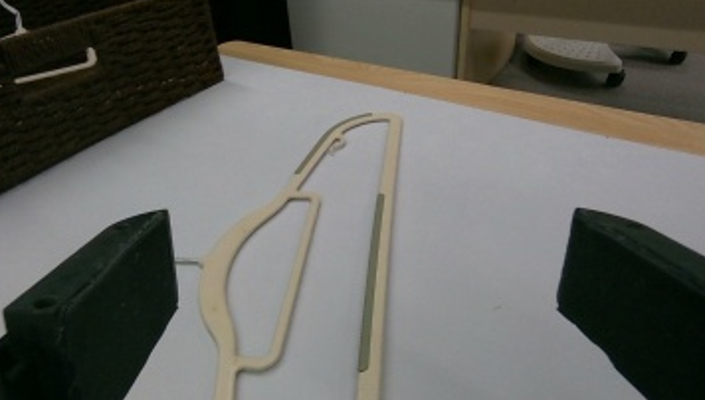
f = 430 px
Guess how far the spot at (601,236) is from the lens. [inches] Answer in JSON. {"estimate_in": 3.4}
Guess how far the spot at (115,76) is from the lens. [inches] Answer in JSON. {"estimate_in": 17.1}
the spot at (690,325) vs the spot at (608,393), which is further away
Answer in JSON. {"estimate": "spot at (608,393)"}
How far does the spot at (535,143) lie from the point of view of this shot? [inches] Answer in JSON. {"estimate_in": 14.9}
what's the real distance the spot at (434,127) to the spot at (535,143)
[inches] Answer in JSON. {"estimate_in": 3.5}
